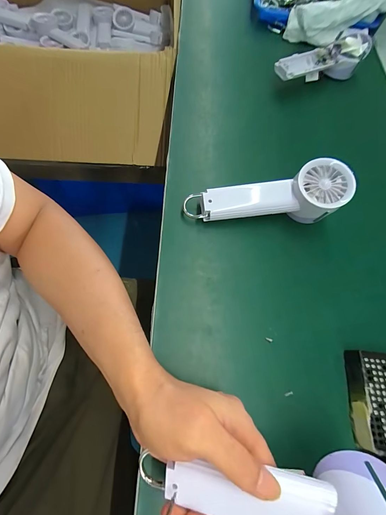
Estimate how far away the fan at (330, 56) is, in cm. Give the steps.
Edge pixels: (280, 79), (372, 39)
Real span ≈ 17.2 cm
Span in the image = √((372 - 280)² + (79 - 39)²) = 100 px
Focal length ≈ 260 px
Depth = focal length · real span / span in the image = 260 · 17.2 / 100 = 44.7 cm
